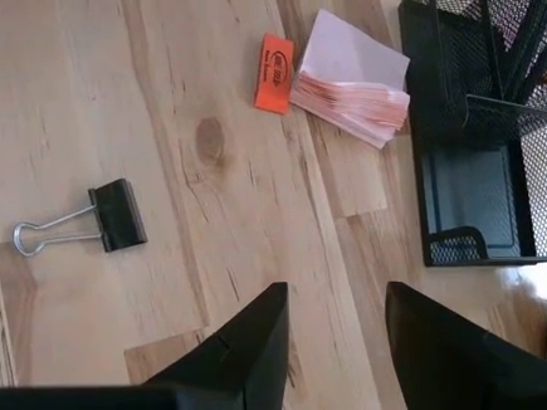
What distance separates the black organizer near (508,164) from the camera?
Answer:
about 33 centimeters
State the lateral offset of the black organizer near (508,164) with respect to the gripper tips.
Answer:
right: 15 centimeters
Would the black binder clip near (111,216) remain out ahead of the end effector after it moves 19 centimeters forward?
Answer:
no
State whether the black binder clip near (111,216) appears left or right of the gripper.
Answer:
left
